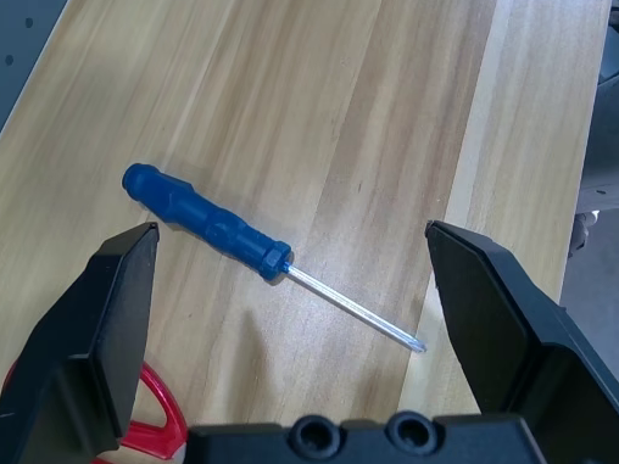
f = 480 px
Input: Depth of the spot at pixel <115, 208> from the viewer?
Output: It's 235 millimeters away.
Input: What is the depth value of the small blue-handled screwdriver seen at <211, 219>?
Output: It's roughly 214 millimeters from the lens.
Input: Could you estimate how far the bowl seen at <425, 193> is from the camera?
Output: I can't see the bowl here.
